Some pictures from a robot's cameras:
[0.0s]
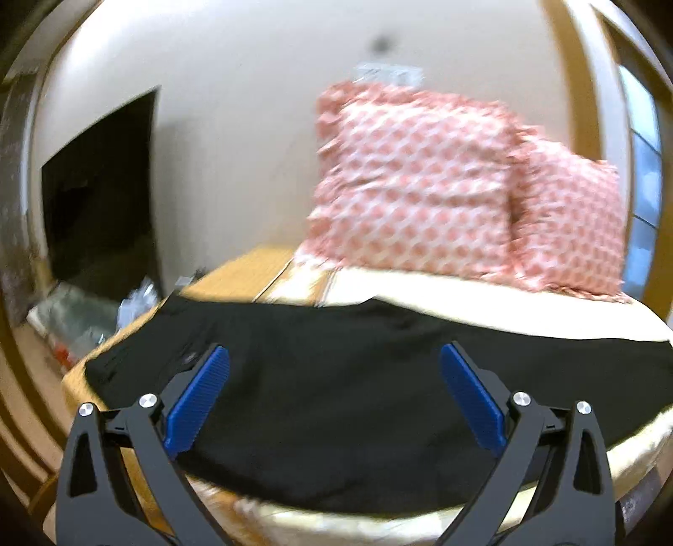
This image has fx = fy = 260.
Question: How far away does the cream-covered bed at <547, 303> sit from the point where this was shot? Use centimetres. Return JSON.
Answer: {"value_cm": 38.9}

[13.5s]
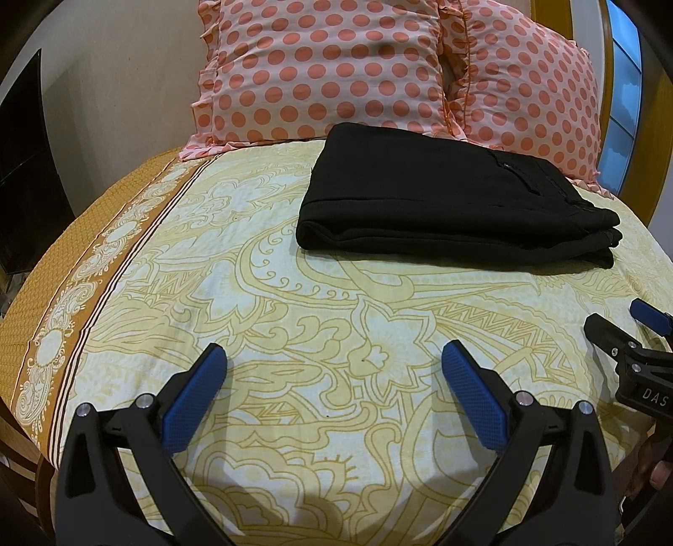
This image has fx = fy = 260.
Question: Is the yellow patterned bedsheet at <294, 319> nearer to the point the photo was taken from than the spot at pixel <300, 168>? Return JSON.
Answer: {"value": true}

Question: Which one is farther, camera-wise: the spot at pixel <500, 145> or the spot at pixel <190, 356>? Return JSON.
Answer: {"value": "spot at pixel <500, 145>"}

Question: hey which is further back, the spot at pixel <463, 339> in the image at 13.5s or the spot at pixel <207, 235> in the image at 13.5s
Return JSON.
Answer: {"value": "spot at pixel <207, 235> in the image at 13.5s"}

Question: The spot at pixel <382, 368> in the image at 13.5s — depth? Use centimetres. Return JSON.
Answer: {"value_cm": 11.2}

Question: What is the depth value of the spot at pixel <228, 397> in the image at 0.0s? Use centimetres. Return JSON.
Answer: {"value_cm": 17.3}

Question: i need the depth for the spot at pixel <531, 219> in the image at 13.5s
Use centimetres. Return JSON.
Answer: {"value_cm": 14.3}

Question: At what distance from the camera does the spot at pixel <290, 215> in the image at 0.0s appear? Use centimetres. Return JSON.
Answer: {"value_cm": 68.3}

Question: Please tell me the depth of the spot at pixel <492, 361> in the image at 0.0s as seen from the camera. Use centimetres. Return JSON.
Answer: {"value_cm": 23.4}

